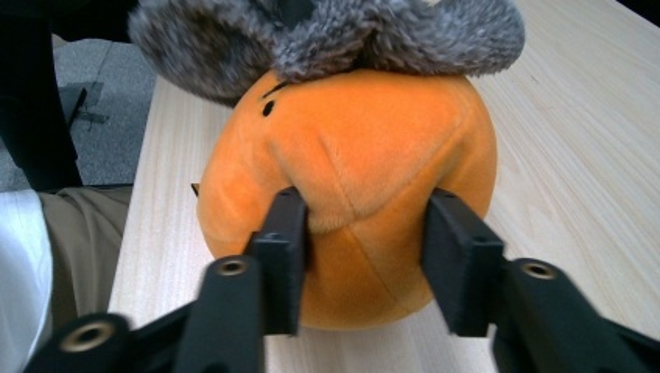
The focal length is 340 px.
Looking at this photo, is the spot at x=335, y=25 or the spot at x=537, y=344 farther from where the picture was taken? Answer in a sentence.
Of the spot at x=335, y=25 and the spot at x=537, y=344, the one sitting further away is the spot at x=335, y=25.
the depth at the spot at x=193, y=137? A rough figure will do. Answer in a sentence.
The estimated depth of the spot at x=193, y=137 from the camera is 0.23 metres.
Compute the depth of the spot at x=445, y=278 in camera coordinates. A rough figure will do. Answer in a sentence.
The spot at x=445, y=278 appears at a camera distance of 0.08 metres.
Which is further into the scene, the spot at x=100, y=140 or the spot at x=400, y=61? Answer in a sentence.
Of the spot at x=100, y=140 and the spot at x=400, y=61, the more remote from the camera is the spot at x=100, y=140.
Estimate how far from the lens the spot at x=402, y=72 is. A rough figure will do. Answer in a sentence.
The spot at x=402, y=72 lies at roughly 0.09 metres from the camera.
